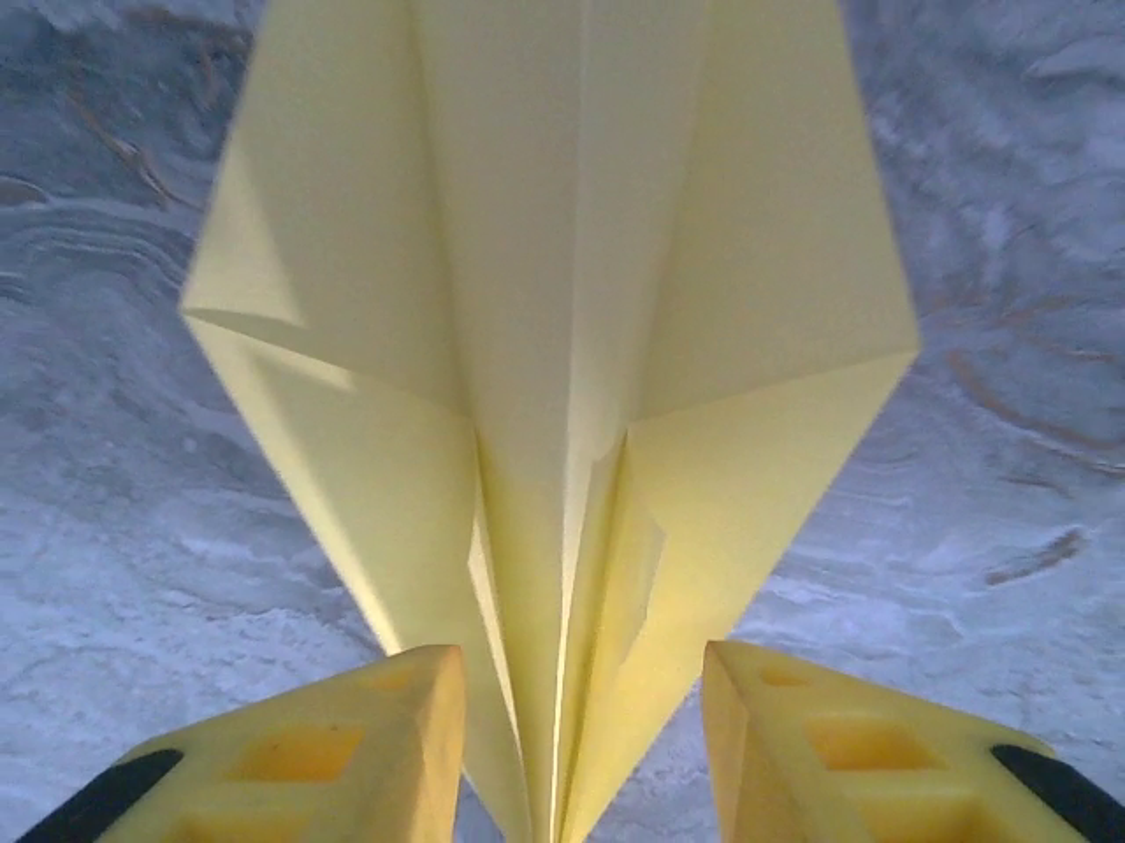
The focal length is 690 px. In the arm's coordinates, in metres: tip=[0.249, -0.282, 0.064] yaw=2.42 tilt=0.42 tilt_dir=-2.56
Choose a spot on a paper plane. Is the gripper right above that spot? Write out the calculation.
Paper plane: at (563, 317)
Spot straight below the gripper: (569, 640)
Offset right in the picture ~ -0.001 m
Offset up in the picture ~ 0.050 m
Picture right, in the arm's axes = (cos(yaw), sin(yaw)) = (cos(2.42), sin(2.42)) = (-0.751, 0.661)
Picture up, in the arm's axes = (-sin(yaw), cos(yaw)) = (-0.661, -0.751)
Move = offset right * picture right + offset up * picture up = -0.001 * (-0.751, 0.661) + 0.050 * (-0.661, -0.751) = (-0.032, -0.038) m
Target = tip + move = (0.249, -0.282) + (-0.032, -0.038) = (0.217, -0.320) m
Length of the move = sqrt((-0.032)**2 + (-0.038)**2) = 0.050 m
Lined up (within 0.02 m)? 0.050 >= 0.02, so no
